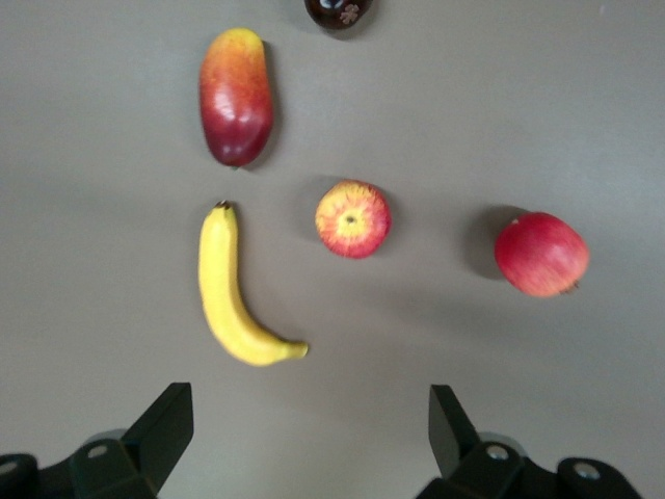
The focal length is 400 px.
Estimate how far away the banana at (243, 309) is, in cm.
43.8
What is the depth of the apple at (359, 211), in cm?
36.8
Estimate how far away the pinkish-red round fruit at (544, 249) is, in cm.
35.5
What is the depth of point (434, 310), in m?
0.443
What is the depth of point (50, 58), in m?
0.406
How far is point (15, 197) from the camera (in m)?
0.447
